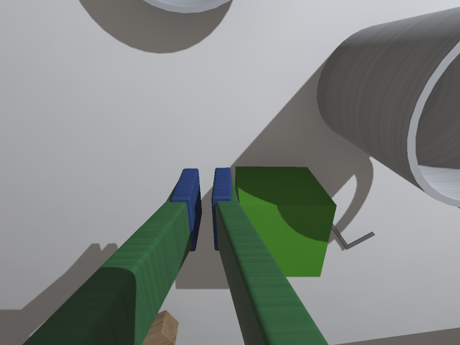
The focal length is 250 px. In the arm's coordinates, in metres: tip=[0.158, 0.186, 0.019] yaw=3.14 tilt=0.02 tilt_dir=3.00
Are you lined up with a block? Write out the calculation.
Block: pixel (162, 330)
Going straight down, the gripper lands at: (215, 131)
Gap right in the image: about -0.064 m
Gap up in the image: about -0.201 m
Image right, in the arm's axes = (cos(yaw), sin(yaw)) = (cos(3.14), sin(3.14)) = (-1.000, 0.002)
Image up, in the arm's axes = (-sin(yaw), cos(yaw)) = (-0.002, -1.000)
Move = gap right * image right + gap up * image up = -0.064 * (-1.000, 0.002) + (-0.201) * (-0.002, -1.000) = (0.064, 0.201) m
New position = tip + move = (0.158, 0.186) + (0.064, 0.201) = (0.222, 0.387) m
Distance to move = sqrt(0.064^2 + 0.201^2) = 0.211 m
Lined up (within 0.02 m)? 0.211 >= 0.02, so no
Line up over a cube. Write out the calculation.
Cube: pixel (288, 215)
Going straight down, the gripper lands at: (215, 131)
Gap right in the image: about 0.045 m
Gap up in the image: about -0.038 m
Image right, in the arm's axes = (cos(yaw), sin(yaw)) = (cos(3.14), sin(3.14)) = (-1.000, 0.002)
Image up, in the arm's axes = (-sin(yaw), cos(yaw)) = (-0.002, -1.000)
Move = gap right * image right + gap up * image up = 0.045 * (-1.000, 0.002) + (-0.038) * (-0.002, -1.000) = (-0.045, 0.038) m
New position = tip + move = (0.158, 0.186) + (-0.045, 0.038) = (0.113, 0.224) m
Distance to move = sqrt((-0.045)^2 + 0.038^2) = 0.059 m
Lined up already (within 0.02 m)? 0.059 >= 0.02, so no
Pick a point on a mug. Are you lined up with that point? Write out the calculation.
Mug: pixel (393, 94)
Going straight down, the gripper lands at: (215, 131)
Gap right in the image: about 0.076 m
Gap up in the image: about 0.036 m
Image right, in the arm's axes = (cos(yaw), sin(yaw)) = (cos(3.14), sin(3.14)) = (-1.000, 0.002)
Image up, in the arm's axes = (-sin(yaw), cos(yaw)) = (-0.002, -1.000)
Move = gap right * image right + gap up * image up = 0.076 * (-1.000, 0.002) + 0.036 * (-0.002, -1.000) = (-0.076, -0.036) m
New position = tip + move = (0.158, 0.186) + (-0.076, -0.036) = (0.082, 0.150) m
Distance to move = sqrt((-0.076)^2 + (-0.036)^2) = 0.084 m
Lined up (within 0.02 m)? 0.084 >= 0.02, so no
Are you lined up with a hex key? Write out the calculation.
Hex key: pixel (353, 243)
Going straight down, the gripper lands at: (215, 131)
Gap right in the image: about 0.127 m
Gap up in the image: about -0.113 m
Image right, in the arm's axes = (cos(yaw), sin(yaw)) = (cos(3.14), sin(3.14)) = (-1.000, 0.002)
Image up, in the arm's axes = (-sin(yaw), cos(yaw)) = (-0.002, -1.000)
Move = gap right * image right + gap up * image up = 0.127 * (-1.000, 0.002) + (-0.113) * (-0.002, -1.000) = (-0.127, 0.113) m
New position = tip + move = (0.158, 0.186) + (-0.127, 0.113) = (0.031, 0.299) m
Distance to move = sqrt((-0.127)^2 + 0.113^2) = 0.170 m
Lined up (within 0.02 m)? 0.170 >= 0.02, so no
